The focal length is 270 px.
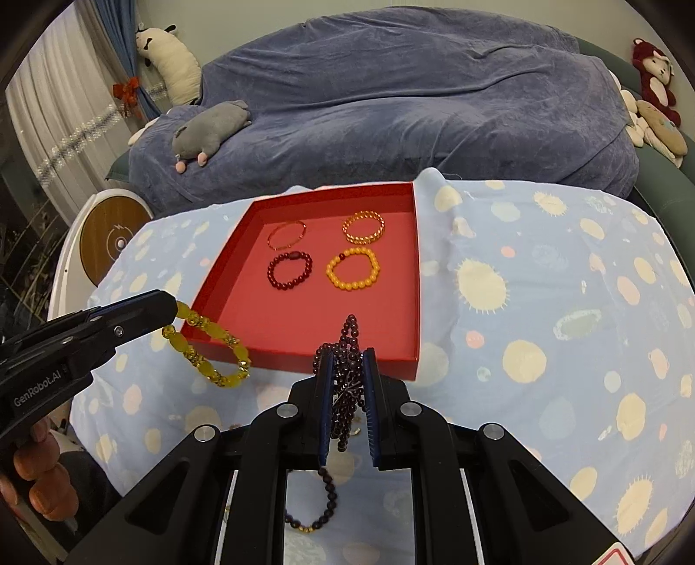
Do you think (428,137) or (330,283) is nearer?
(330,283)

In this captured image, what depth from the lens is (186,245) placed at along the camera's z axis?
1.463 ft

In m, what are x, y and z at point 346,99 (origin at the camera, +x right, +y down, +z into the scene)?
(-0.009, -0.851, 0.967)

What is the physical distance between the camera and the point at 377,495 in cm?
17.0

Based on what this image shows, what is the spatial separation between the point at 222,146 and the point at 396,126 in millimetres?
727

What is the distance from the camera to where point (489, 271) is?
27.1cm

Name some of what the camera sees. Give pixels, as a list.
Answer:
- yellow bead bracelet (208, 347)
- dark purple bead strand (345, 373)

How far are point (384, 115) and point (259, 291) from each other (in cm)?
78.2

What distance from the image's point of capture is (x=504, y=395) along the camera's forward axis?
0.196 meters

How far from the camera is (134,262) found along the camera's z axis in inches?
18.74

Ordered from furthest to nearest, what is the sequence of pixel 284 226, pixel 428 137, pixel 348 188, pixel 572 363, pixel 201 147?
pixel 201 147
pixel 428 137
pixel 284 226
pixel 348 188
pixel 572 363

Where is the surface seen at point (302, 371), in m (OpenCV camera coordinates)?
(-0.043, 0.075, 0.244)

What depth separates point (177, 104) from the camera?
1181 millimetres

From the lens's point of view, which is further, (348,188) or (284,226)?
(284,226)

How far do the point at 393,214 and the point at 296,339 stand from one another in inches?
8.48

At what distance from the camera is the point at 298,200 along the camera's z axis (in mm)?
373

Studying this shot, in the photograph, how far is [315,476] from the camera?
188mm

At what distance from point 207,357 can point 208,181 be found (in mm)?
930
